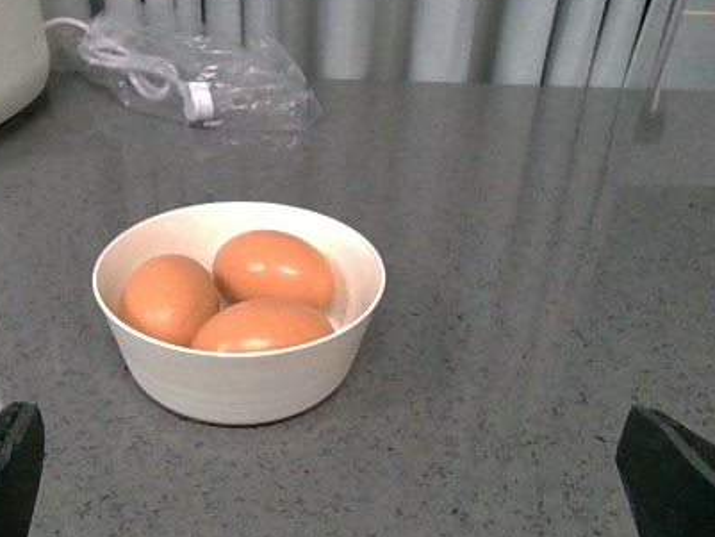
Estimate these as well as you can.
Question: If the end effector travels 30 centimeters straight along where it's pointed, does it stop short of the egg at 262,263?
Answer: No.

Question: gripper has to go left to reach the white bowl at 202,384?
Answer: Yes.

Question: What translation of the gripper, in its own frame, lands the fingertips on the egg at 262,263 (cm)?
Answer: 0.8 centimeters left, 8.4 centimeters down, 19.4 centimeters forward.

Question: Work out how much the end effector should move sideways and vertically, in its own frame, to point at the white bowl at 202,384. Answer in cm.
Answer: 3.0 centimeters left, 9.5 centimeters down.

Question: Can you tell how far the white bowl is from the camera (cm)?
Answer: 25.6 centimeters.

